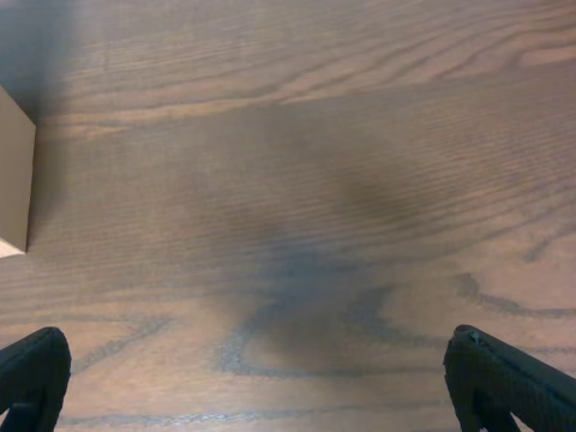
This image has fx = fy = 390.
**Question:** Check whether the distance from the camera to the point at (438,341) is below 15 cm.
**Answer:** no

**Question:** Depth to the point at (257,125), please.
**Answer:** 34.5 cm

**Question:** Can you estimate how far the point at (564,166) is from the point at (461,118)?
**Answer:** 8.5 cm

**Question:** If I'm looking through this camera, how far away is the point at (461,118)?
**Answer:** 34.7 cm

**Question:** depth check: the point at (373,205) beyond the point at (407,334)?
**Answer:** yes

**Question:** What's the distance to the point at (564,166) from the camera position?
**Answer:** 32.5 cm

